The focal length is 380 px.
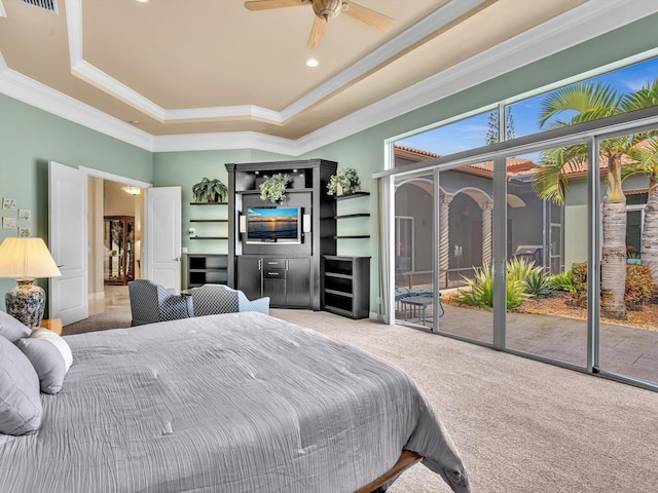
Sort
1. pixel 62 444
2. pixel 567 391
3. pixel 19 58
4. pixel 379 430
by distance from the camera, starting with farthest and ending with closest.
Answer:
pixel 19 58 > pixel 567 391 > pixel 379 430 > pixel 62 444

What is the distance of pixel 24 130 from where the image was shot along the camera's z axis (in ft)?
14.6

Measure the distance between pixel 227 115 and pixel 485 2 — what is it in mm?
4026

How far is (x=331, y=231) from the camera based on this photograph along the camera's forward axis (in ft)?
21.3

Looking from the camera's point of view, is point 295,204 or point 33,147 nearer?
point 33,147

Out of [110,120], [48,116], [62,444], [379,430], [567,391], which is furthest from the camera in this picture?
[110,120]

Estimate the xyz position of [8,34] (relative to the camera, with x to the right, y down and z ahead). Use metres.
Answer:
(-2.97, -1.97, 3.48)

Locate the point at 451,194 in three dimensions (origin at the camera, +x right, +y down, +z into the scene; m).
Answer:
(1.53, -0.65, 4.67)

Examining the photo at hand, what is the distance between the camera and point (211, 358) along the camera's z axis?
1873mm

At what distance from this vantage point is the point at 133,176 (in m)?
6.41

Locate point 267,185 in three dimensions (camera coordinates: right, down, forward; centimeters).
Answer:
(-103, -103, 632)

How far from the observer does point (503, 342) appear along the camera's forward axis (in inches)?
157

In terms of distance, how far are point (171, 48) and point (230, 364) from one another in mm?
3781

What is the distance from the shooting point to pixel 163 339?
224 cm

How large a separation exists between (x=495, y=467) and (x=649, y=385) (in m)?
1.93

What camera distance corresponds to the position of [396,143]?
5367mm

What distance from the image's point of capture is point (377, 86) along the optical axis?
15.4 feet

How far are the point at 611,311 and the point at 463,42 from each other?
2.84 meters

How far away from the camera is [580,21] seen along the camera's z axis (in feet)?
10.6

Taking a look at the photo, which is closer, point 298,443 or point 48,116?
point 298,443

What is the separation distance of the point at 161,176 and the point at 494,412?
6539 mm

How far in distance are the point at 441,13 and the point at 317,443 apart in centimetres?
362

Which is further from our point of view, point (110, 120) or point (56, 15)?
point (110, 120)
